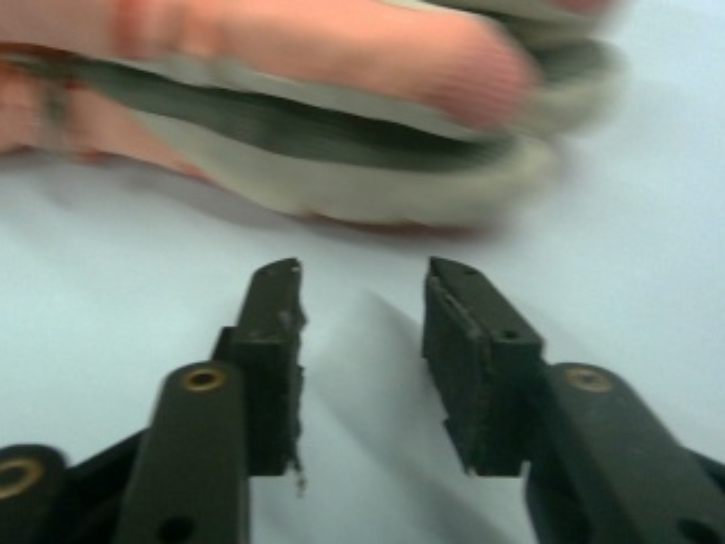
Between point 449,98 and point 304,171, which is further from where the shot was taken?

Comparing how far point 304,171 and point 449,98 are from the camera, the farther is point 304,171.

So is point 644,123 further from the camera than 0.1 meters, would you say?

yep

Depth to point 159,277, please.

In this image, the depth of point 159,277 is roughly 0.131 meters.

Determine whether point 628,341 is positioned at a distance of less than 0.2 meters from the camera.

yep

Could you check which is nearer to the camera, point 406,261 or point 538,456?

For point 406,261 versus point 538,456, closer to the camera is point 538,456.

